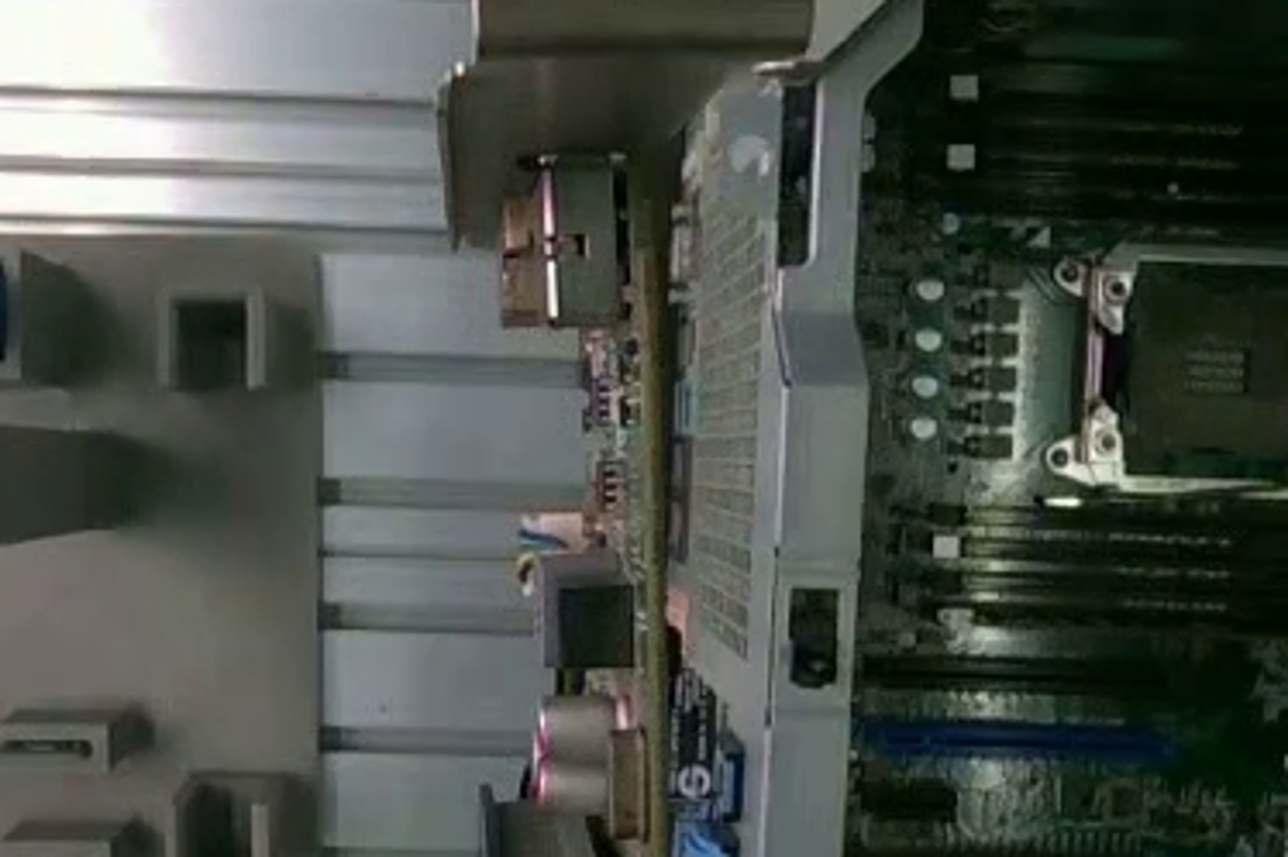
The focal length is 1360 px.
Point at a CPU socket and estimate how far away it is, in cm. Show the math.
Position in the image: (1227, 356)
Edges: (1207, 490), (1219, 246)
Size in pixels = sqrt((1219 - 1207)**2 + (490 - 246)**2) = 244 px
True size ~ 7.4 cm
Depth = focal length * true size / size in pixels = 1360 * 7.4 / 244 = 41.2 cm
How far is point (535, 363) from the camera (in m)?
0.430
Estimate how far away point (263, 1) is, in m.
0.422
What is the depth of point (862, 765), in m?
0.419
